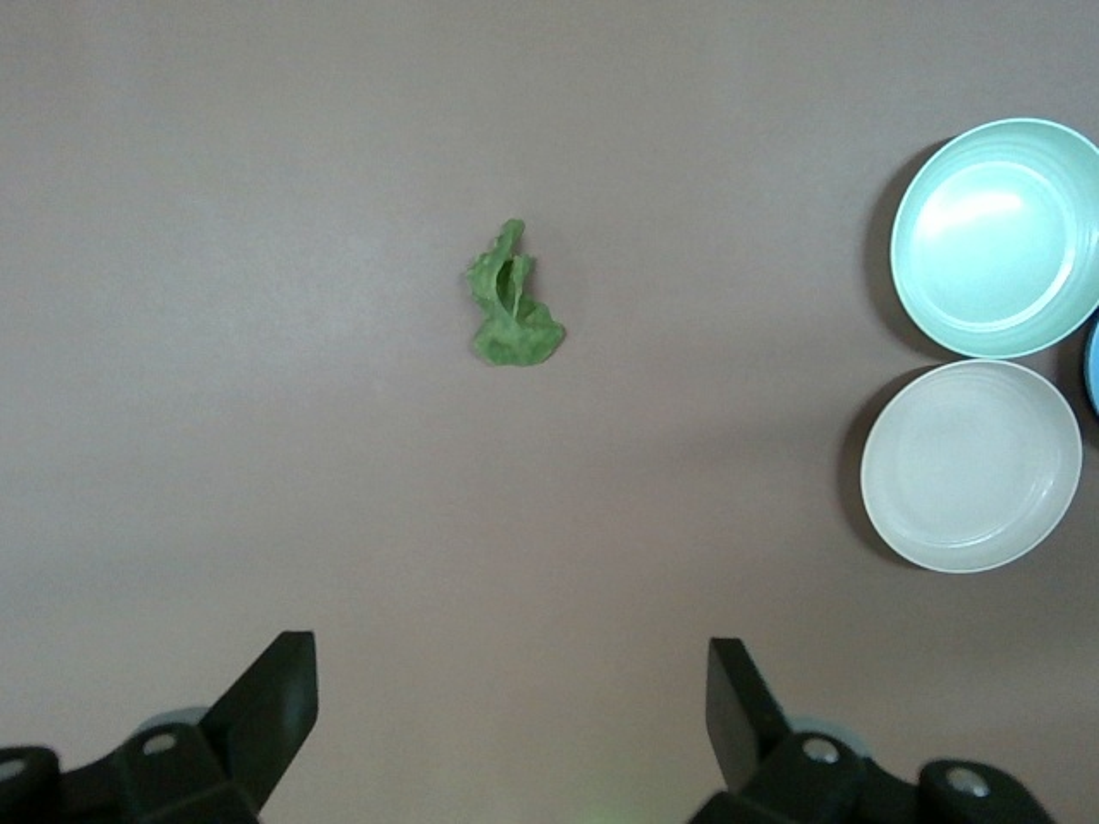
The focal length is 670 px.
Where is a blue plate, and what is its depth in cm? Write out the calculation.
Pixel: (993, 253)
Endpoints: (995, 122), (995, 357)
Size in pixels = 357 - 122 = 235 px
Real size ~ 19.6 cm
Depth = focal length * real size / size in pixels = 670 * 19.6 / 235 = 55.9 cm
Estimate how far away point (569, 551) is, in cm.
63.2
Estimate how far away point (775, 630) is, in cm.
64.4
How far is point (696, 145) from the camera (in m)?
0.569
